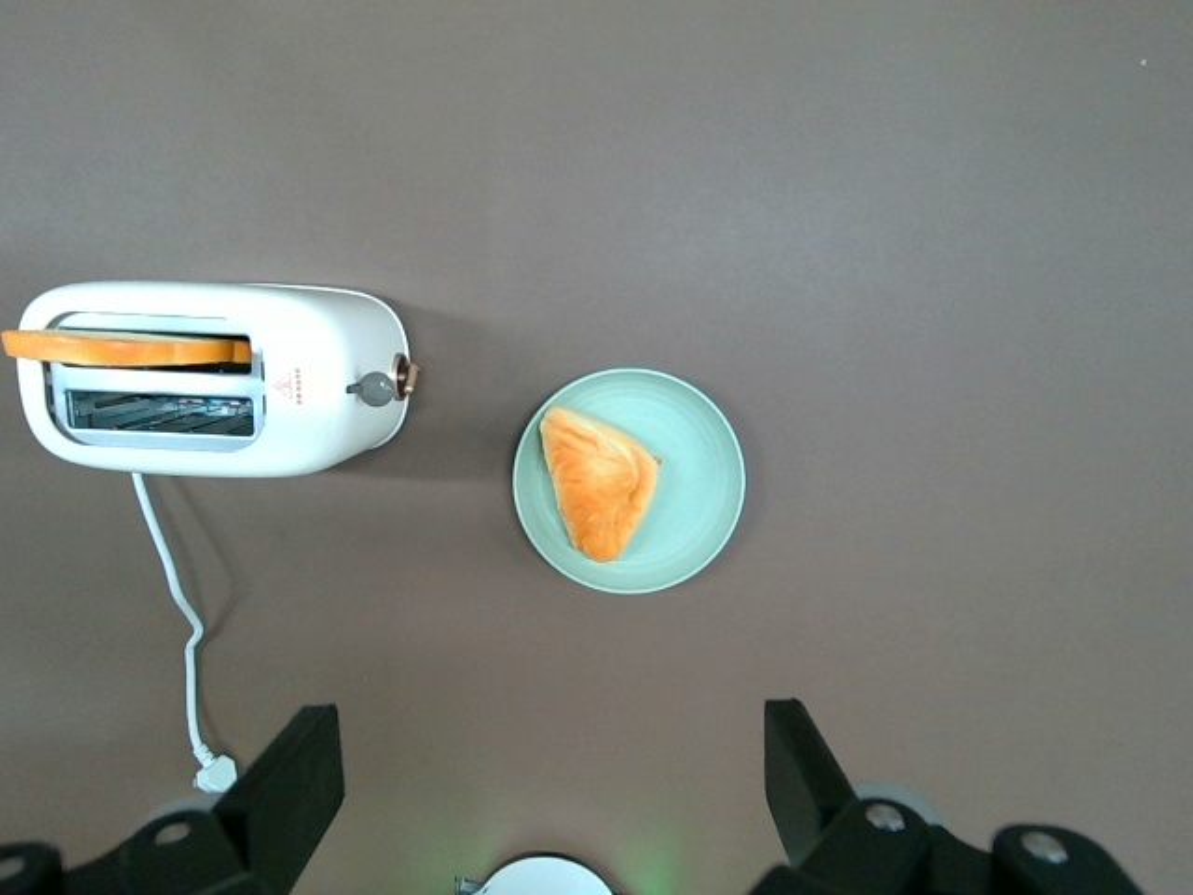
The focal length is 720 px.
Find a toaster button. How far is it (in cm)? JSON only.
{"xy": [377, 390], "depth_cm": 49.5}
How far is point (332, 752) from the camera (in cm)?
13.8
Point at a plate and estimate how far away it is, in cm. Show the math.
Location: (699, 476)
Opposite edges: (513, 481), (744, 481)
Span in pixels = 744 − 513 = 231 px
True span ≈ 20.1 cm
Depth = focal length × true span ÷ span in pixels = 720 × 20.1 ÷ 231 = 62.6 cm
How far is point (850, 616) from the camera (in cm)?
65.9
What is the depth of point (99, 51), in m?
0.593
